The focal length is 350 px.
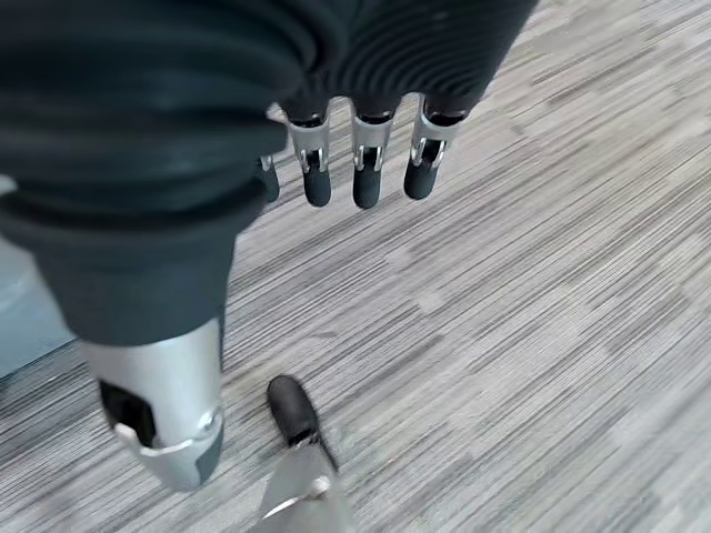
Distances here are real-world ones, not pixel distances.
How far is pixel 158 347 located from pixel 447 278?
0.647 metres

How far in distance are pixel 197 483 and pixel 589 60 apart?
1.176 meters

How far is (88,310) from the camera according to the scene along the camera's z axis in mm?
60

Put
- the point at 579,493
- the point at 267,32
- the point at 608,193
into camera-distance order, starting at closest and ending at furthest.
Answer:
1. the point at 267,32
2. the point at 579,493
3. the point at 608,193

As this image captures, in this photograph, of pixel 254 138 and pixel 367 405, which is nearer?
pixel 254 138

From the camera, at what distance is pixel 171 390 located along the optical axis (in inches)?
2.75

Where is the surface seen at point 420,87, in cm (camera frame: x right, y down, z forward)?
(2.1, -4.9, 8.8)

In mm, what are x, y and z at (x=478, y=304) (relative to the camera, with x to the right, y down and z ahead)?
(263, 43, 656)

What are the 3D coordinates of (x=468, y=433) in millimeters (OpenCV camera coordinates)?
(219, 254, 589)

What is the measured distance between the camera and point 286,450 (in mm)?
558

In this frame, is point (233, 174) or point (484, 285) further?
point (484, 285)

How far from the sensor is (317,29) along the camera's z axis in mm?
59

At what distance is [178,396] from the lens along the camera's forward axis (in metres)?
0.071

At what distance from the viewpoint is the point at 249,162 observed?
6.4cm

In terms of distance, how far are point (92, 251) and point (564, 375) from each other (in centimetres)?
73.7

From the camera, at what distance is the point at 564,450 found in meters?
0.588

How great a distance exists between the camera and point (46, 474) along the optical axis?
1.746 feet

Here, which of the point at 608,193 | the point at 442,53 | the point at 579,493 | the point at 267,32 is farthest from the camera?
the point at 608,193

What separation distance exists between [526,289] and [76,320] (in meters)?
0.730

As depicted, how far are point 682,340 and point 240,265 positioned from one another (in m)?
0.840

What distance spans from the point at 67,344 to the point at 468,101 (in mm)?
716

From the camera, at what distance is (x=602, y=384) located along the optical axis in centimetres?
61.8
